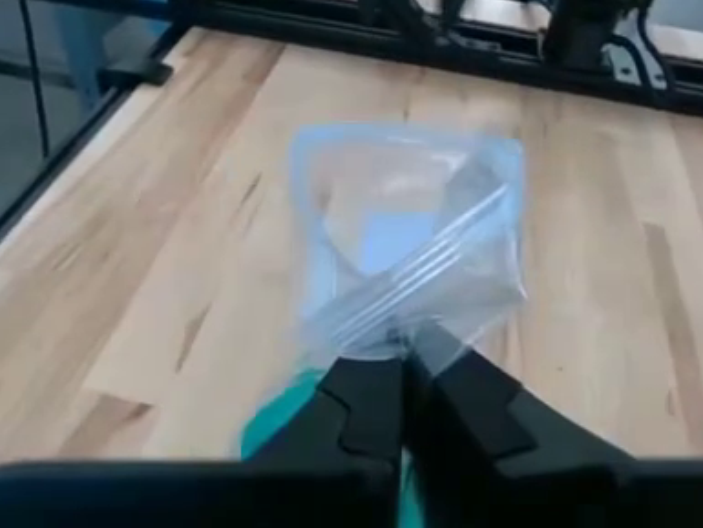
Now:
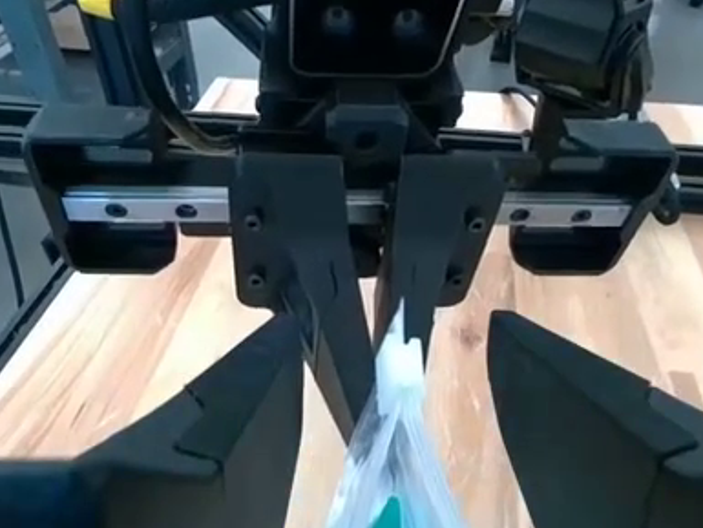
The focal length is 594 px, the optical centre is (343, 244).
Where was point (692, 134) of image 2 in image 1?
[688, 50]
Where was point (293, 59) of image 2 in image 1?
moved
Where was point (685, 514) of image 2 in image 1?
on the gripper
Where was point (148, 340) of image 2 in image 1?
[200, 157]
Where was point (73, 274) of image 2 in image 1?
[128, 101]
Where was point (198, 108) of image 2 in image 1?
out of view
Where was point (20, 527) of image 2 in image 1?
on the gripper
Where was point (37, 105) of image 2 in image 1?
out of view
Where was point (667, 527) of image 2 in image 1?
on the gripper
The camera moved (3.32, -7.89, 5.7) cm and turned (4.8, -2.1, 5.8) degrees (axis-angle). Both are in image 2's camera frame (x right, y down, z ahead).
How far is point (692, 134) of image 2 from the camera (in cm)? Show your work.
Same point in image 1: (688, 50)
Lens distortion: small
Corrected for the turn = (688, 50) rotated by (-4.8, 2.1, -5.8) degrees = (689, 66)
Parallax in y = 66 - 134 = -68 px
Pixels from centre = 66 - 244 = -178 px
Depth = (focal length * move down - pixels from centre * move ahead) / parallax = (594 * (-7.89) - (-178) * 5.7) / (-68) = (-4686.66 - (-1014.6)) / (-68) = -3672.06 / (-68) = 54.0 cm
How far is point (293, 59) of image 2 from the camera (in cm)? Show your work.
Same point in image 1: it moved, so can't triangulate
Depth ≈ 15.9 cm
